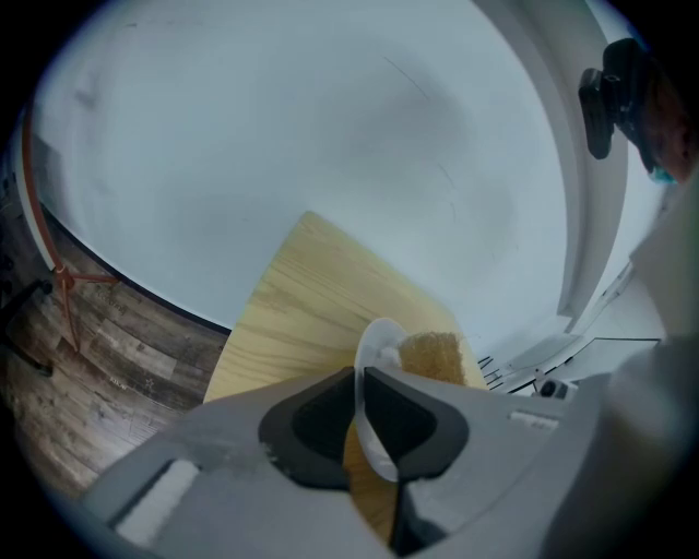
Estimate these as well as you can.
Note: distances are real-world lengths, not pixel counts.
### How far is the spot at pixel [357, 161] located from the spot at pixel [381, 142]?
5.4 cm.

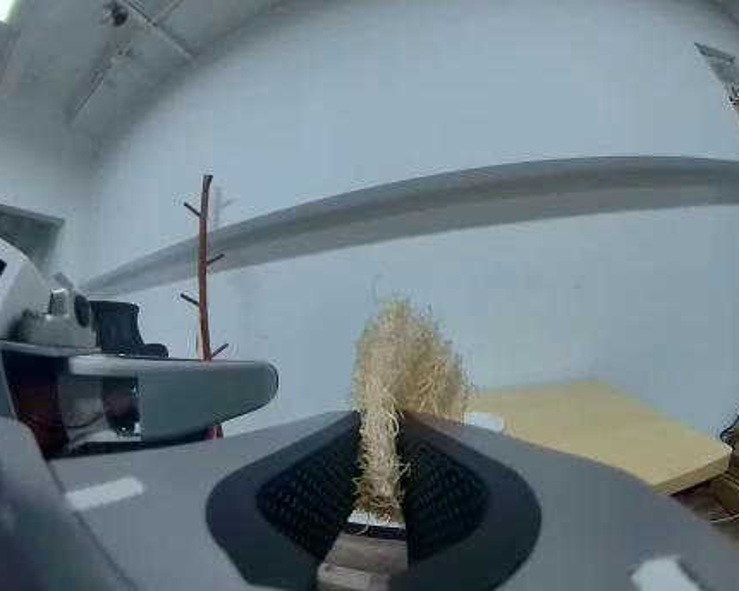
### How far is the spot at pixel [212, 404] located from the spot at pixel [306, 215]?
99.6 cm.

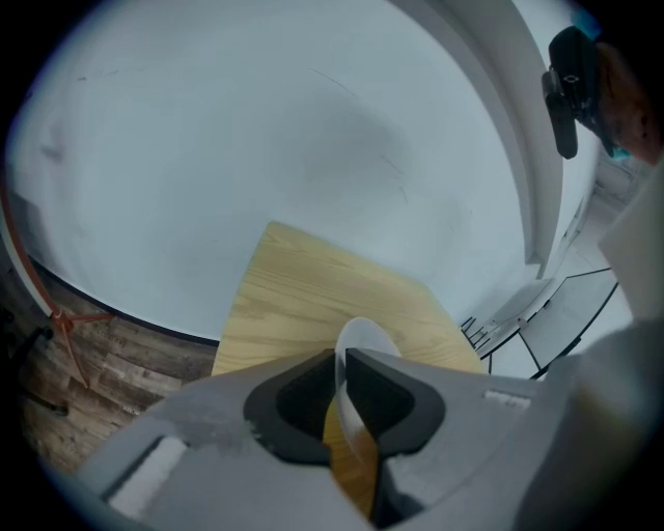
### How far is the spot at pixel [359, 283] located from the spot at pixel [287, 248]?
15.8 cm.

